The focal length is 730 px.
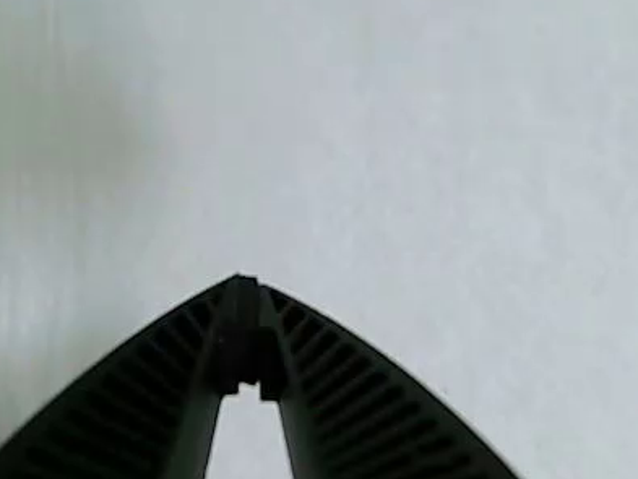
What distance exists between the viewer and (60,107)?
0.532 feet

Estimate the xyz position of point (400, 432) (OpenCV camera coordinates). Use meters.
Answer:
(0.010, 0.025, 0.096)

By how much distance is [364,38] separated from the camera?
0.16 m

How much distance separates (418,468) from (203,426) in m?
0.03

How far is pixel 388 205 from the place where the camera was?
167 mm

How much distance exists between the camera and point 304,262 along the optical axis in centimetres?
16.9

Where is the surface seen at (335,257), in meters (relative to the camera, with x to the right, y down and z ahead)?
(0.004, 0.004, 0.169)

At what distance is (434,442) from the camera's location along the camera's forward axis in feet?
0.31

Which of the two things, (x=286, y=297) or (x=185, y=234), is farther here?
(x=185, y=234)

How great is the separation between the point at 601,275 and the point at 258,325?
89mm

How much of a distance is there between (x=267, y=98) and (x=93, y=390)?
0.08 meters

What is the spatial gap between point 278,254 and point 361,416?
0.245 feet

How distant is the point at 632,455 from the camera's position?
0.18 metres

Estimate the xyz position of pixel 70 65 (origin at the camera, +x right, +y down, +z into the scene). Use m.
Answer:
(-0.055, -0.039, 0.160)

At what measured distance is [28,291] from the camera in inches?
6.65

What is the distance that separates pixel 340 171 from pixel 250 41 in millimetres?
35

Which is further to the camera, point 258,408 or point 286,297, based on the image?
point 258,408

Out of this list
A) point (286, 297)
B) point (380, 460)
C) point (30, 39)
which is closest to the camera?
point (380, 460)

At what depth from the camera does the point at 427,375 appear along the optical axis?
174 millimetres

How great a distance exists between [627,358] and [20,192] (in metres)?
0.14

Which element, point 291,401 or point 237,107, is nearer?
point 291,401

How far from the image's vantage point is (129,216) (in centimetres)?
16.6

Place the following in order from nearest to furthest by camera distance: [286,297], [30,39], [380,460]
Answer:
[380,460], [286,297], [30,39]
